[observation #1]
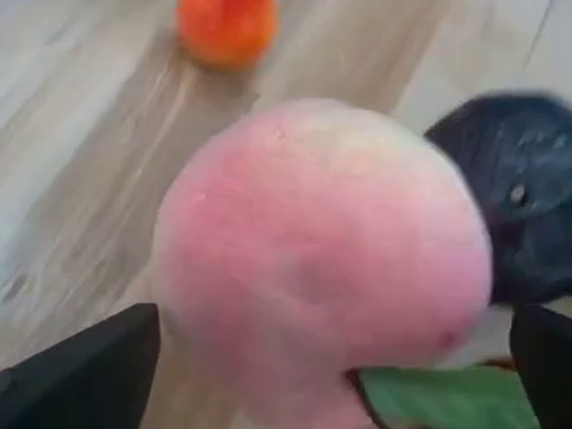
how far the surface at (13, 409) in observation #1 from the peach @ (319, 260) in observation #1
0.051 m.
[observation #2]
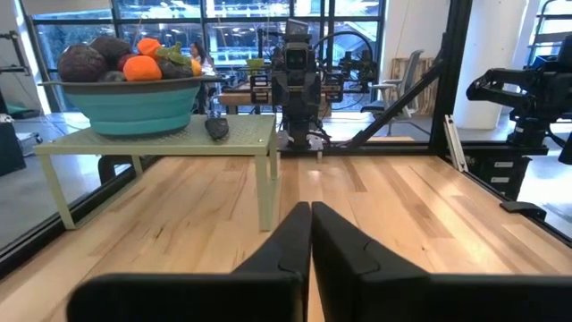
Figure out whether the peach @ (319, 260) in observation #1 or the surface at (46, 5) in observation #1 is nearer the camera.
The peach @ (319, 260) in observation #1.
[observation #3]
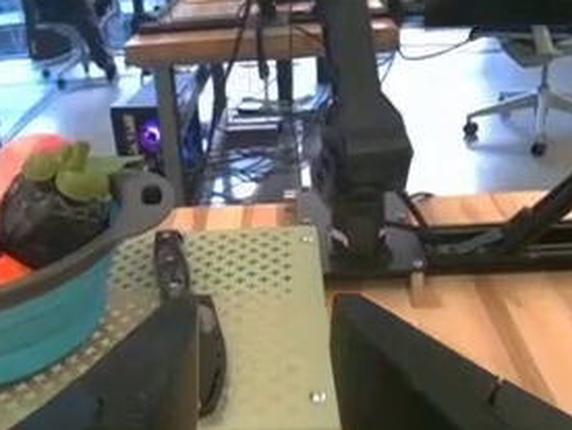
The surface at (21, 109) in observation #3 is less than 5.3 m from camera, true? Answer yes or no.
Yes.
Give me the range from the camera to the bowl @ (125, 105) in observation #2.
0.372 m.
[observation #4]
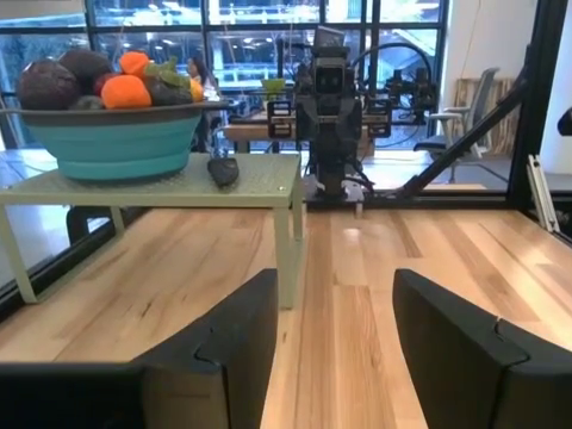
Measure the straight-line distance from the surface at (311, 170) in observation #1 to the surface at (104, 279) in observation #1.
0.077 m.
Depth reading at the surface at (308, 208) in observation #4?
0.754 m.
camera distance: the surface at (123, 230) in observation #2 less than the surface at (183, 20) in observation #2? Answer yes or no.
Yes.
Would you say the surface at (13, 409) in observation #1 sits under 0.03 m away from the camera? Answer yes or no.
No.
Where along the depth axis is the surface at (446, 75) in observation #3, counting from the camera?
4.098 m.
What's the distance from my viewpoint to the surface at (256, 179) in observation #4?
0.443 m.
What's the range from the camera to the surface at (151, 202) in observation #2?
0.522 m.
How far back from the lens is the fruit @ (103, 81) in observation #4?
0.396 m.
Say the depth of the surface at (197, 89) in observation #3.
2.584 m.
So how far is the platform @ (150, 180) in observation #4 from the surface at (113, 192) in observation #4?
0.044 m.
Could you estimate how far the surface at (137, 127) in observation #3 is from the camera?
2.469 m.
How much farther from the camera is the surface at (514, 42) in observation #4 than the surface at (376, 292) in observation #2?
3.863 m.
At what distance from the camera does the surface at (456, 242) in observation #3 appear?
0.729 m.
